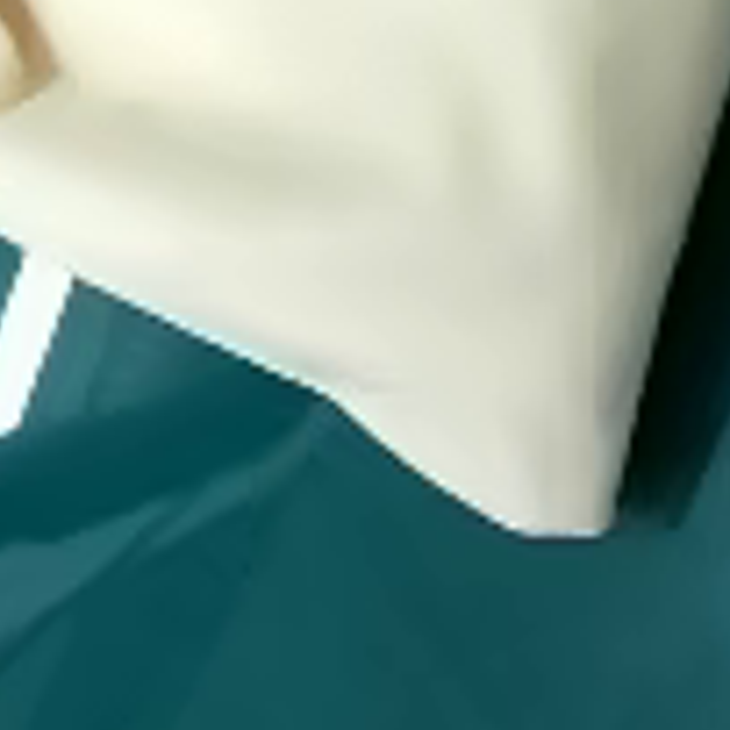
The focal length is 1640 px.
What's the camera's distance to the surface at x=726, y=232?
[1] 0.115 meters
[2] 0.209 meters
[2]
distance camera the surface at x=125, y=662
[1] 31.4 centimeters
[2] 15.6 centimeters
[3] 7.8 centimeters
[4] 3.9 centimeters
[1]
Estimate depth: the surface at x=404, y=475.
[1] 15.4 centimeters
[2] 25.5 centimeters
[2]
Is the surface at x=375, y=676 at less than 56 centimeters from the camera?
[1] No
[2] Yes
[2]
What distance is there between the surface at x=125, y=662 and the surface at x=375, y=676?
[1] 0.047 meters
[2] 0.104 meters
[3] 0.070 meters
[3]
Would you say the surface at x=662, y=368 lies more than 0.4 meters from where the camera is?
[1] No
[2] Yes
[1]
